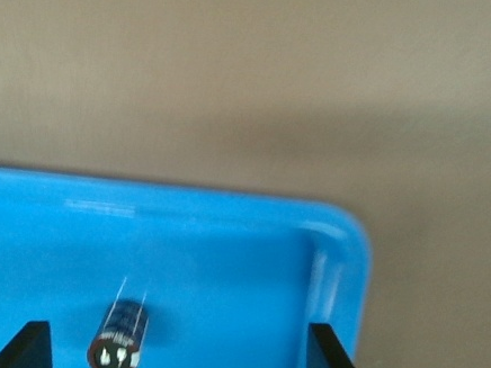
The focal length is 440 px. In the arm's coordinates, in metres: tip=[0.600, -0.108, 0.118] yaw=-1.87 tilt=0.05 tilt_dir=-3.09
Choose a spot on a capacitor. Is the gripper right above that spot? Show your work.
Capacitor: at (121, 338)
Going straight down, the gripper lands at: (187, 251)
Error right in the image ≈ -0.037 m
Error up in the image ≈ -0.036 m
Image right, in the arm's axes = (cos(yaw), sin(yaw)) = (cos(-1.87), sin(-1.87)) = (-0.295, -0.956)
Image up, in the arm's axes = (-sin(yaw), cos(yaw)) = (0.956, -0.295)
Move = error right × image right + error up × image up = -0.037 × (-0.295, -0.956) + (-0.036) × (0.956, -0.295) = (-0.024, 0.046) m
New position = tip + move = (0.600, -0.108) + (-0.024, 0.046) = (0.576, -0.062) m
Distance to move = √((-0.024)² + 0.046²) = 0.052 m
Lined up (within 0.02 m)? 0.052 ≥ 0.02, so no
